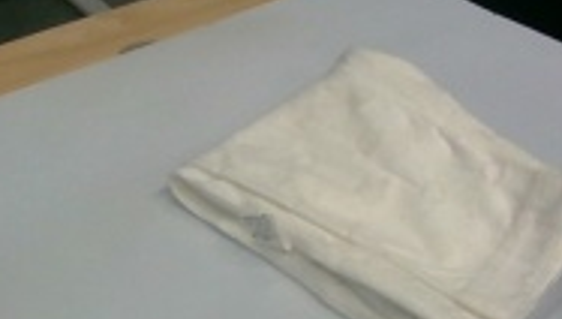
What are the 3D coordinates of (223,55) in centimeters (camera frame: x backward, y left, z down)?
(-47.6, 4.2, -7.5)

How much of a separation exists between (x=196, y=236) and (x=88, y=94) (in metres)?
0.147

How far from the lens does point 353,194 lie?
33.8 centimetres

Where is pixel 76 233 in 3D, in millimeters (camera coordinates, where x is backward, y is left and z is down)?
(-328, 106, 38)

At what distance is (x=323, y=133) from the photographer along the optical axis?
0.371 m

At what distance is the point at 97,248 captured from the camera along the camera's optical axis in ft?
1.053

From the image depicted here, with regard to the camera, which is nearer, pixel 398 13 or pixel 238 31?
pixel 238 31

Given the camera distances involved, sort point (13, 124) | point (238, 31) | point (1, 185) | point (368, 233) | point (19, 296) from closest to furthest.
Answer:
point (19, 296), point (368, 233), point (1, 185), point (13, 124), point (238, 31)

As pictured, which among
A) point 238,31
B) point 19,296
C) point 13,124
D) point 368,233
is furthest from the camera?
point 238,31

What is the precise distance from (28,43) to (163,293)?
29.7 cm

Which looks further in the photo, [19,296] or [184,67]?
[184,67]

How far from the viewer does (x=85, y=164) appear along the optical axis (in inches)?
14.58

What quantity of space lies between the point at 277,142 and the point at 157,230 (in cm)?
8.5

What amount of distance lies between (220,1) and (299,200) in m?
0.312

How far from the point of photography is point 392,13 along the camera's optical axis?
54.9cm

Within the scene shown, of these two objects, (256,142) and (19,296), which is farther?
(256,142)

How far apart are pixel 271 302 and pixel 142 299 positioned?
0.061m

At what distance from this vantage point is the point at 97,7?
177.9cm

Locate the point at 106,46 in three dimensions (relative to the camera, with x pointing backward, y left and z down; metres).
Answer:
(-0.514, 0.139, -0.089)

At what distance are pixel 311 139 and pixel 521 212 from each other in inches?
4.51

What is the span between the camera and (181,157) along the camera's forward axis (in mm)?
383

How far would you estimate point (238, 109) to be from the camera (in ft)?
1.399

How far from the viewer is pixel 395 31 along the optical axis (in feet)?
1.721
